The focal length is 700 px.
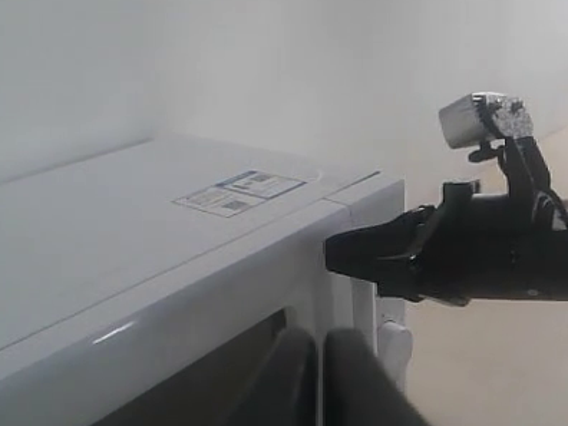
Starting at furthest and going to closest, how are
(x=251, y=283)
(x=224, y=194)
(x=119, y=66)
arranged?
(x=119, y=66), (x=224, y=194), (x=251, y=283)

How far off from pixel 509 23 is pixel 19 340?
39.40 inches

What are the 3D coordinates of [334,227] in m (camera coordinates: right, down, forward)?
(0.036, 0.010, 0.492)

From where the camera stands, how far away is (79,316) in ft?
1.31

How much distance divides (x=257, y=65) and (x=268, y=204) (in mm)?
304

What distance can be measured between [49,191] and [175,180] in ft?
0.33

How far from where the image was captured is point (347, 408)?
86 mm

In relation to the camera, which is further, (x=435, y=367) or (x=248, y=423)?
(x=435, y=367)

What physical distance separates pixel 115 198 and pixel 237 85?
0.832 ft

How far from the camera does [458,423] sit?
658 millimetres

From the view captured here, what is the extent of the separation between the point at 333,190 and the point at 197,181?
120mm

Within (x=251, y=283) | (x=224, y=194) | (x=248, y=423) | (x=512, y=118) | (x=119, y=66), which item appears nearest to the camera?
(x=248, y=423)

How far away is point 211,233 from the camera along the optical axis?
480 millimetres

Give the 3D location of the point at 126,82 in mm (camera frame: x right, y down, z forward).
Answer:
(-145, -121, 670)

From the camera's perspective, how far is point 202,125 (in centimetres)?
74.5

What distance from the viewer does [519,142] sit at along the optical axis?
0.38 meters

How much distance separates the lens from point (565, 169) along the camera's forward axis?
1288 millimetres

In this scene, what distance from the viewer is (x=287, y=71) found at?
2.674ft

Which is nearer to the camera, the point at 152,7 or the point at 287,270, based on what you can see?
the point at 287,270

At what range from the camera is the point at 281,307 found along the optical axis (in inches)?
18.01

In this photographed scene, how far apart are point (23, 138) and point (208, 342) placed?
0.987 feet

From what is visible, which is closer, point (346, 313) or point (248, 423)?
point (248, 423)

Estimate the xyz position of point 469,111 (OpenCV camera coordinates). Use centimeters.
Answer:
(9.6, -5.3, 36.0)
